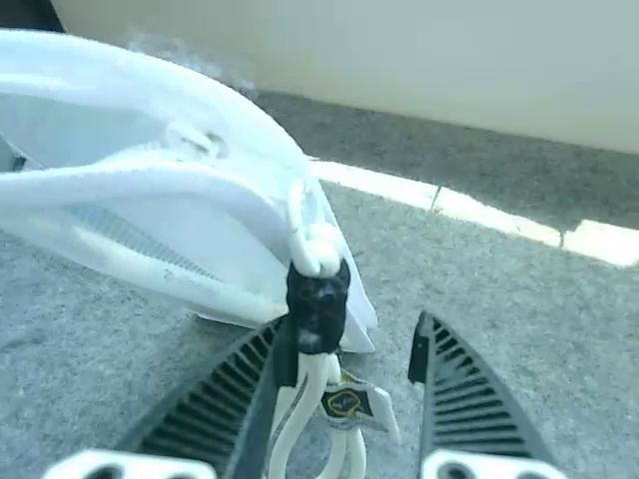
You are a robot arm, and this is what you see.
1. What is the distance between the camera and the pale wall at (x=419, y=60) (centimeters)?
It's 42.8 centimeters away.
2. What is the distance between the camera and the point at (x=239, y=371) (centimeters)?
It's 10.3 centimeters away.
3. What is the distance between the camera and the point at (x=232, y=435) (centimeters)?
It's 8.6 centimeters away.
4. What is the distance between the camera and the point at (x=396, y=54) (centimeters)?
It's 43.7 centimeters away.
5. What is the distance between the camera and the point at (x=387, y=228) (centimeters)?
It's 34.9 centimeters away.
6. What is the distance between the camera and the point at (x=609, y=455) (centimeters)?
It's 22.1 centimeters away.
